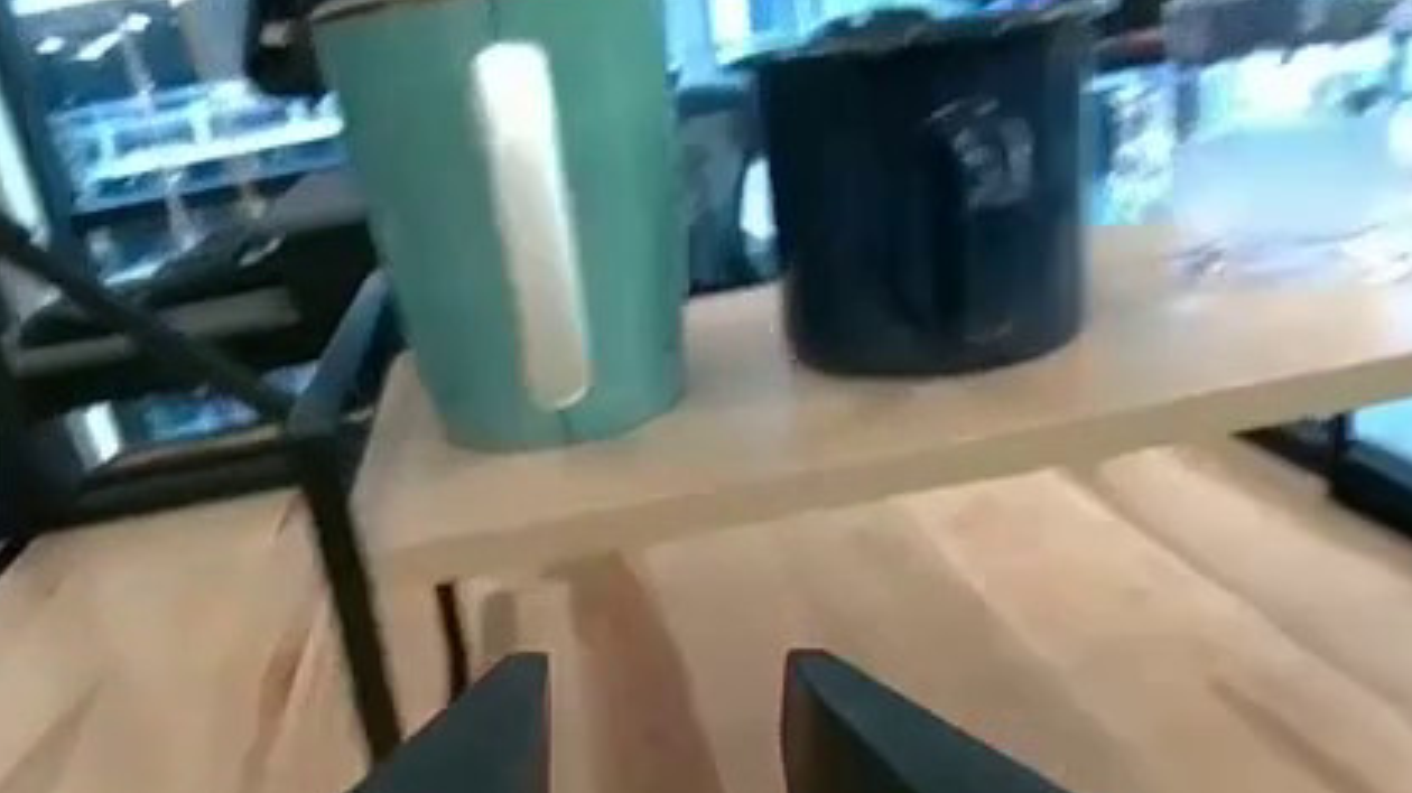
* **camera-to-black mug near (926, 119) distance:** 265 mm
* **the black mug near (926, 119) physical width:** 78 mm
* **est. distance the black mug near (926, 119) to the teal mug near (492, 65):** 106 mm
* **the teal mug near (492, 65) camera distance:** 250 mm
